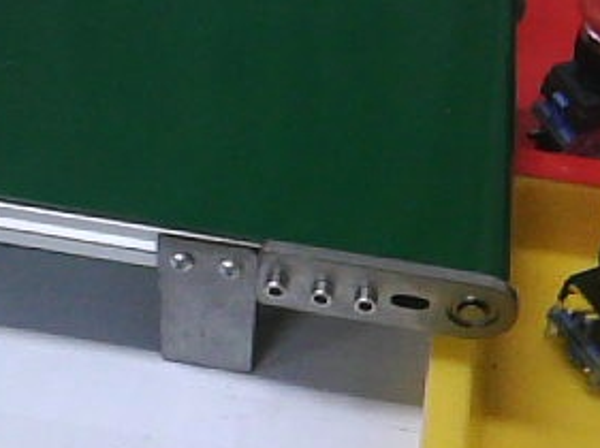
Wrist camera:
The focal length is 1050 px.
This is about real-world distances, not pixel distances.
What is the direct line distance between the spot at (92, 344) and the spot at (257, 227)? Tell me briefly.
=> My estimate is 3.6 inches.
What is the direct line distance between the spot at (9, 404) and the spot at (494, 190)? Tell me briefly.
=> My estimate is 7.1 inches.
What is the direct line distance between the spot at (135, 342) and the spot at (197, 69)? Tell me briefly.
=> My estimate is 4.0 inches.
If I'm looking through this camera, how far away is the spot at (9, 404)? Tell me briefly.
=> 14.2 inches from the camera.
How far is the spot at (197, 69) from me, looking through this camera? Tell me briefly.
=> About 14.8 inches from the camera.
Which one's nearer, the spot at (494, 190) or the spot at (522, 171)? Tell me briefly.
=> The spot at (494, 190) is closer.
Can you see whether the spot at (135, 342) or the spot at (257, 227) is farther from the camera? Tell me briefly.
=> The spot at (135, 342) is deeper.
